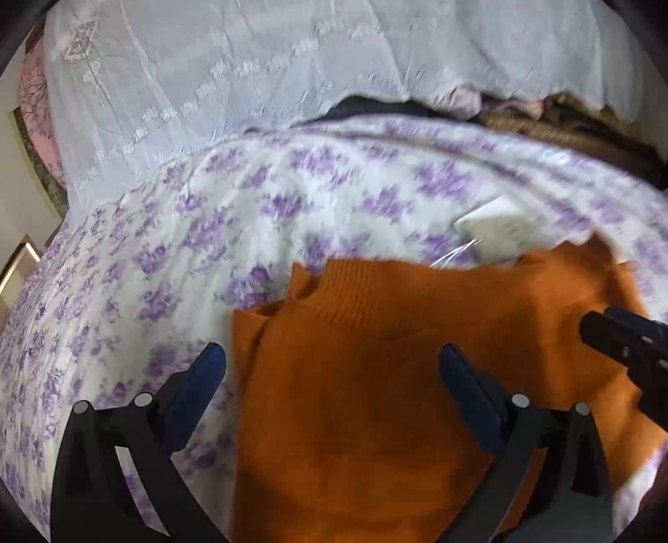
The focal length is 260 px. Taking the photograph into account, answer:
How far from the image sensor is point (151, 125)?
0.435 meters

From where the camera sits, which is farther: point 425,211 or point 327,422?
point 425,211

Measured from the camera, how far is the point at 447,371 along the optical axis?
0.319 feet

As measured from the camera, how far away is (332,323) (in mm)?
141

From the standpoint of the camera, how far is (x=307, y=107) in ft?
1.450

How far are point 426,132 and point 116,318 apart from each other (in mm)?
418

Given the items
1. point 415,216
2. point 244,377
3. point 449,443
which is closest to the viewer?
point 449,443

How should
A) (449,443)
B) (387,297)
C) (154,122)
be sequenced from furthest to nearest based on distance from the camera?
(154,122) > (387,297) > (449,443)

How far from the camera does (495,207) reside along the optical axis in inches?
8.63

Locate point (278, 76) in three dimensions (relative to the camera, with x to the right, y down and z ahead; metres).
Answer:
(-0.107, -0.381, 0.391)

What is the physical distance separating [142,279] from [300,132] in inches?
12.35

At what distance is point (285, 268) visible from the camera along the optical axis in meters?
0.200

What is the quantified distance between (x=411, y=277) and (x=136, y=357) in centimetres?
22.0

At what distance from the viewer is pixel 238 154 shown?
35.1 centimetres

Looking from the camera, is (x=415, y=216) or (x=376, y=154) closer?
(x=415, y=216)

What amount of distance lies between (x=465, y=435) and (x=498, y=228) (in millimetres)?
183

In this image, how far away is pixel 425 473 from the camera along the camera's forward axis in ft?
0.288

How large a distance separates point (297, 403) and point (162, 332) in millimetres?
130

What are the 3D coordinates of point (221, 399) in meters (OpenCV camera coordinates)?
(-0.067, 0.077, 0.131)

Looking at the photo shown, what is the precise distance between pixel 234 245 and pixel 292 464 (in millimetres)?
185

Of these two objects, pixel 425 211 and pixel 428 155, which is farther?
pixel 428 155

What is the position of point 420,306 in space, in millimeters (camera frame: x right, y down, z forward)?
(51, 21, 146)

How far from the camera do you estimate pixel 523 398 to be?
6.2 centimetres
